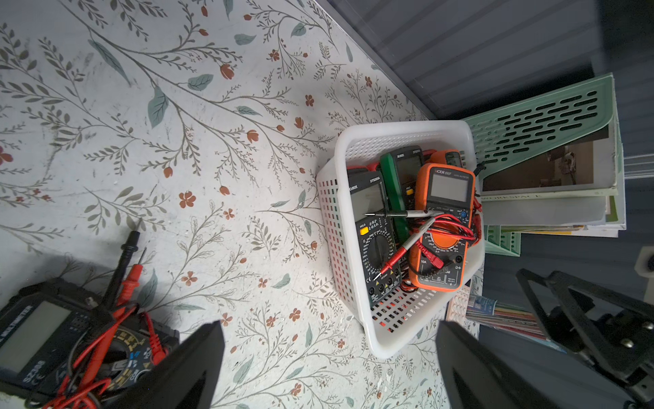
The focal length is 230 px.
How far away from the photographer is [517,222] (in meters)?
0.45

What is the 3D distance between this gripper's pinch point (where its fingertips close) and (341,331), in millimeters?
307

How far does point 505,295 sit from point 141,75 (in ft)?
3.13

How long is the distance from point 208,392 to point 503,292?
2.880 feet

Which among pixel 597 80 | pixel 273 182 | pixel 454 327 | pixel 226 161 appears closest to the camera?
pixel 454 327

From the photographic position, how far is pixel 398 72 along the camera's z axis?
19.72 inches

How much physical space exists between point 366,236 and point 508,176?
0.33 metres

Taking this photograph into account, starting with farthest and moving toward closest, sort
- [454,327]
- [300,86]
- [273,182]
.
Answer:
[300,86] → [273,182] → [454,327]

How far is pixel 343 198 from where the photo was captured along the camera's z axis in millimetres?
242

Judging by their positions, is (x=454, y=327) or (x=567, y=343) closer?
(x=454, y=327)

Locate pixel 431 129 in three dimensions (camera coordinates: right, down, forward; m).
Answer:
(0.164, -0.109, 0.358)

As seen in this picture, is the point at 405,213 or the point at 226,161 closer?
the point at 226,161

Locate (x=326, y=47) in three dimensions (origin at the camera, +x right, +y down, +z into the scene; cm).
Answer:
(0.0, -23.6, 36.8)

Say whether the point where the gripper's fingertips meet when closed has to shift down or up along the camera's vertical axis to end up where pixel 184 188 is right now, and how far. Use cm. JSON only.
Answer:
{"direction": "up", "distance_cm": 6.6}

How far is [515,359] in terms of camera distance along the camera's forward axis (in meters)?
0.65

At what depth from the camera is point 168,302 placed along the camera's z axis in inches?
9.22

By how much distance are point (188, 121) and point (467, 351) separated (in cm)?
29.3

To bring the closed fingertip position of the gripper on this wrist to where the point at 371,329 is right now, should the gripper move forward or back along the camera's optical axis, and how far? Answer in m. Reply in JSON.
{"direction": "forward", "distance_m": 0.164}

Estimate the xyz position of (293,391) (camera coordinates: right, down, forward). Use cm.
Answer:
(-4.5, 24.0, 31.4)

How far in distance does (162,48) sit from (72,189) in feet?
0.50

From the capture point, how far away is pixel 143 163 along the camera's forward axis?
0.23 meters

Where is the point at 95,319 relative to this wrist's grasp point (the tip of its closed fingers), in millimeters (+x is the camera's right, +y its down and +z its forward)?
(-172, 29, 75)

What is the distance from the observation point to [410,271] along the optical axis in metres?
0.35

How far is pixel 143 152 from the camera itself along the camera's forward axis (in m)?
0.23

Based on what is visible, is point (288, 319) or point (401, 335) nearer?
point (401, 335)

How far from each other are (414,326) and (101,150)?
1.282ft

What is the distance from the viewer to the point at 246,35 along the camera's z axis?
0.29 m
